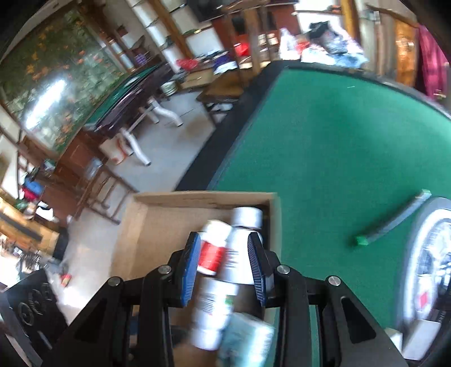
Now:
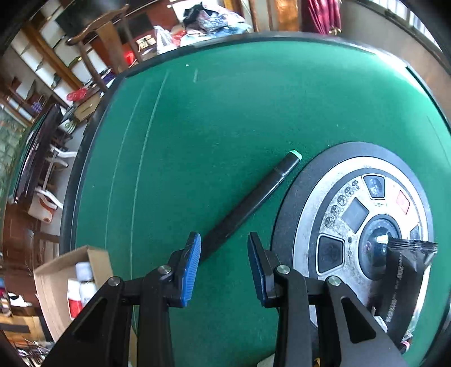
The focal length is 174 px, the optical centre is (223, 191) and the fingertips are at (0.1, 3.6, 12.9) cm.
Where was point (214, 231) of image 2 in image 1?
[374, 227]
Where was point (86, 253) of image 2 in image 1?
[267, 201]
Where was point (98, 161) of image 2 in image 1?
[261, 131]
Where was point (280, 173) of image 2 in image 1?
[418, 199]
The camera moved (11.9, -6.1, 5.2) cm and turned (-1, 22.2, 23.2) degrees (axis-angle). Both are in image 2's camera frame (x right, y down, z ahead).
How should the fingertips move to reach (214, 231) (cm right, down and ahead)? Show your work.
In image 1: (374, 227)
Lens distortion: too large to triangulate
Depth by eye ≈ 14.6 cm
Right of the camera ≈ -0.7 cm
Down from the camera ≈ 3.5 cm
From the fingertips = (right, down, depth) − fingertips = (-0.7, 3.5, 14.6) − (0.1, 3.6, 12.9) = (-0.8, -0.1, 1.7) cm
If I closed now, would that point be between the fingertips? no
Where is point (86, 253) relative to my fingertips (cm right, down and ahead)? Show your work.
In image 1: (267, 201)
Lens distortion: too large to triangulate
Depth by eye ≈ 14.1 cm
Right of the camera ≈ -15.3 cm
Down from the camera ≈ 7.0 cm
From the fingertips = (right, down, depth) − fingertips = (-15.3, 7.0, 14.1) − (0.1, 3.6, 12.9) = (-15.4, 3.4, 1.2) cm
If I closed now, would that point be between the fingertips? no
